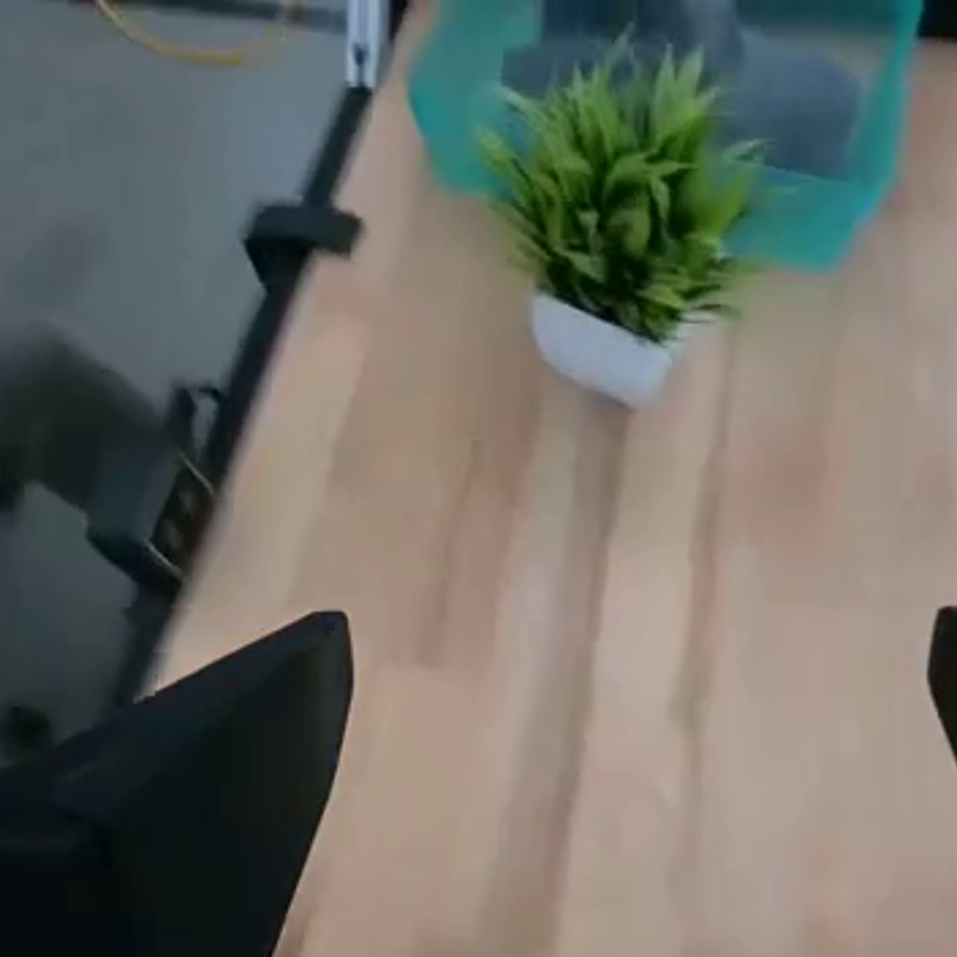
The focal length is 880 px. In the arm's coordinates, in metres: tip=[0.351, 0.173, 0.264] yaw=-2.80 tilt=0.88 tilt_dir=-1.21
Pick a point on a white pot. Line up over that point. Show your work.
White pot: pixel (604, 352)
Spot straight below the gripper: (594, 880)
Gap right in the image ≈ 0.008 m
Gap up in the image ≈ 0.218 m
Image right, in the arm's axes = (cos(yaw), sin(yaw)) = (cos(-2.80), sin(-2.80)) = (-0.942, -0.335)
Image up, in the arm's axes = (-sin(yaw), cos(yaw)) = (0.335, -0.942)
Move = gap right × image right + gap up × image up = 0.008 × (-0.942, -0.335) + 0.218 × (0.335, -0.942) = (0.065, -0.208) m
Target = tip + move = (0.351, 0.173) + (0.065, -0.208) = (0.416, -0.035) m
Length of the move = √(0.065² + (-0.208)²) = 0.218 m
Already lined up (within 0.02 m)? 0.218 ≥ 0.02, so no
